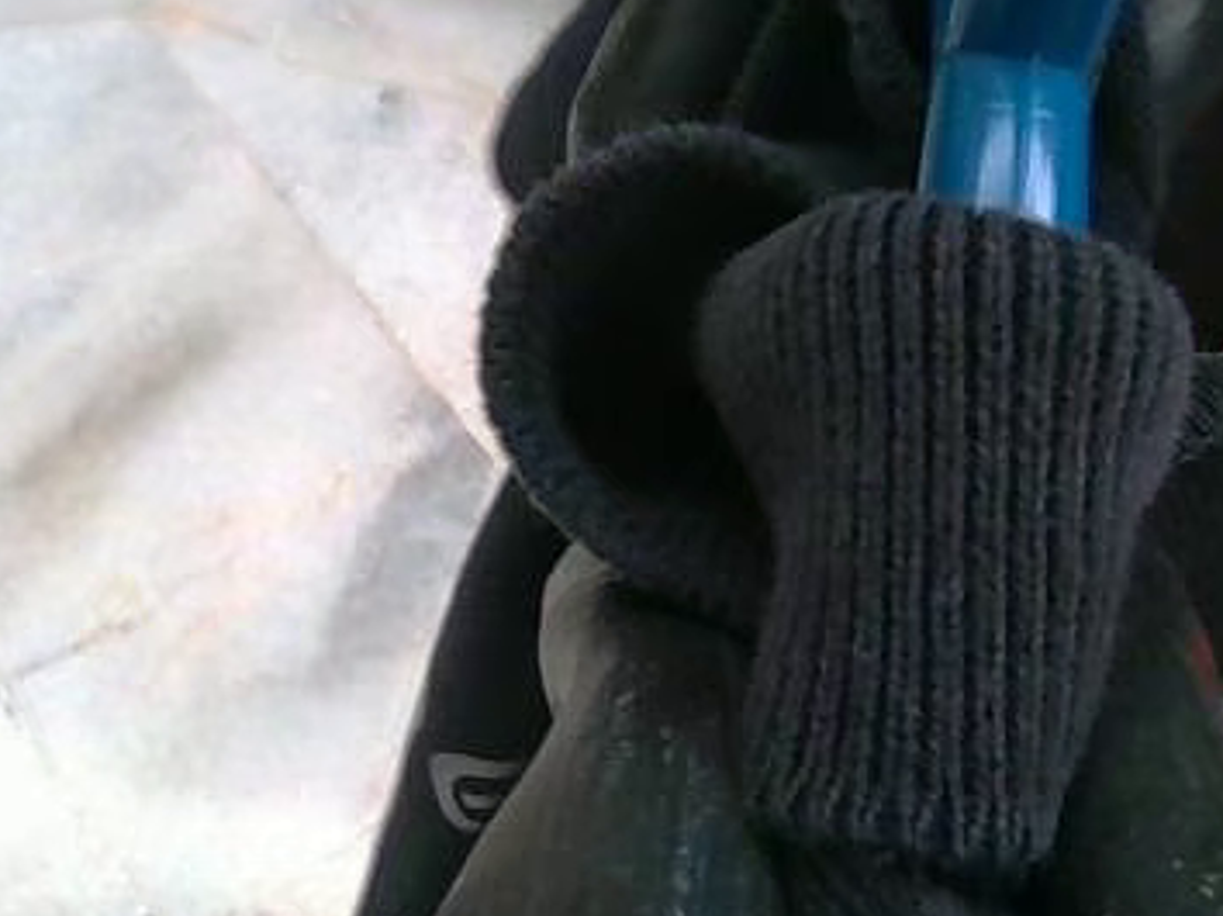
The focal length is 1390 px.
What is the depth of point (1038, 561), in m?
0.061
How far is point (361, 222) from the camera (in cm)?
95.7
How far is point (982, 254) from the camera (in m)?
0.061
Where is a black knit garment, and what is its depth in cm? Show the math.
Position in the image: (944, 381)
Edge pixels: (823, 840), (980, 213)
Span in pixels = sqrt((980 - 823)^2 + (840 - 213)^2) = 646 px
True span ≈ 2.8 cm
Distance = focal length * true span / span in pixels = 1390 * 2.8 / 646 = 6.0 cm
